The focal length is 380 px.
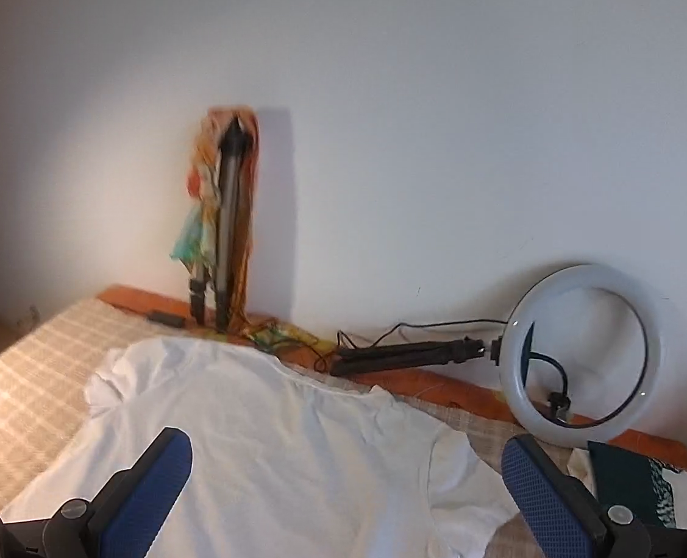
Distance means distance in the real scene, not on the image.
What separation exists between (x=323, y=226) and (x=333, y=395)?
0.740 feet

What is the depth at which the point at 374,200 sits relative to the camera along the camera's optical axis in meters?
0.487

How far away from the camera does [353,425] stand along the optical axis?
39.9cm

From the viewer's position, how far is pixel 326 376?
0.496m

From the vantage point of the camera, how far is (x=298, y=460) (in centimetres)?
35.4

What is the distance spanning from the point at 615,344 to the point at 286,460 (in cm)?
48.0

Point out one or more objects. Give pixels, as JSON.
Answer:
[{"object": "ring light", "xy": [586, 353]}]

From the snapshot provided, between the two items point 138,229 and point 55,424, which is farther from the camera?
point 138,229

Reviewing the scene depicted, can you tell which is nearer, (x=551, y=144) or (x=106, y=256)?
(x=551, y=144)

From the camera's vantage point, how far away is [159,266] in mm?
624

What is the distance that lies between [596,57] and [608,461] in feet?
1.632

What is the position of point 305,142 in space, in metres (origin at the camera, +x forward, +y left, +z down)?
(0.478, 0.050, -0.182)

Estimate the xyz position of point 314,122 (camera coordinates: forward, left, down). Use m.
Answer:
(0.465, 0.037, -0.205)

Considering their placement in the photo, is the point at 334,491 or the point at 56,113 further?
the point at 56,113

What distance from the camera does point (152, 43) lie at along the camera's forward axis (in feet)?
1.528

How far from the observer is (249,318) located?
0.586 metres

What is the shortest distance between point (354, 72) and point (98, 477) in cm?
55.7

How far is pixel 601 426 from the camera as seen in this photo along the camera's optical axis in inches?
15.27
